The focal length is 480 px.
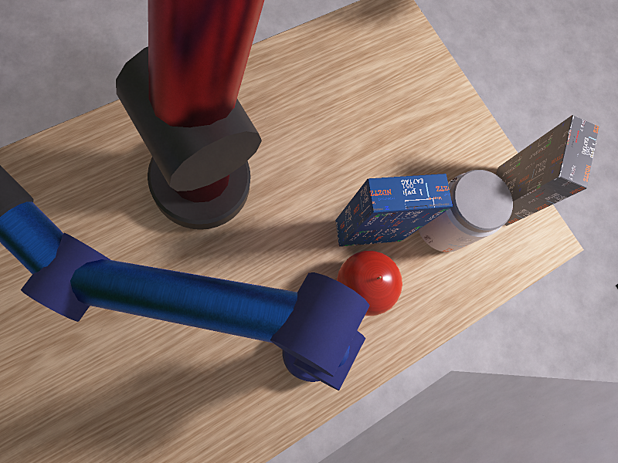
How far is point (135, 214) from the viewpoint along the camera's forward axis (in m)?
0.62

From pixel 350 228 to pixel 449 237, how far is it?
0.430ft

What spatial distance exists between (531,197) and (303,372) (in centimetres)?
35.7

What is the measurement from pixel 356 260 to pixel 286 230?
114 mm

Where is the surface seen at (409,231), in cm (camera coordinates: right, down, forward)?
(12.8, 0.0, 61.2)

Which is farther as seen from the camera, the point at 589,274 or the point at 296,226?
the point at 589,274

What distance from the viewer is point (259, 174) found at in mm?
665

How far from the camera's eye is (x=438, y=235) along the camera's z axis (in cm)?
63.2

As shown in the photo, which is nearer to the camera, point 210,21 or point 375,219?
point 210,21

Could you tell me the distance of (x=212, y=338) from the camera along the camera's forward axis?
60.2cm

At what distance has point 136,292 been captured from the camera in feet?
1.23

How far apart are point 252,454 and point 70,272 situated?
324 millimetres

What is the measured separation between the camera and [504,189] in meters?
0.58

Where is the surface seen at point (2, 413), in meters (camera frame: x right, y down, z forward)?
(-0.347, 0.206, 0.547)

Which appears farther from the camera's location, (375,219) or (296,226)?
(296,226)

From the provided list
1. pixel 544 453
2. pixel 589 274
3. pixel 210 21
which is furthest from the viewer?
pixel 589 274

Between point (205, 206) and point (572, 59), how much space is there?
1.71 m

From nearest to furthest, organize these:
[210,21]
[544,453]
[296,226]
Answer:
1. [210,21]
2. [296,226]
3. [544,453]

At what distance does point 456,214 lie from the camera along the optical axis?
22.56 inches

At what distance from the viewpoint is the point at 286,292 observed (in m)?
0.36

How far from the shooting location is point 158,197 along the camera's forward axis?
0.60 metres

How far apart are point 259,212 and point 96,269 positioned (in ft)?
0.94

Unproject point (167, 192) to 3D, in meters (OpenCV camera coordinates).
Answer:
(-0.177, -0.049, 0.603)
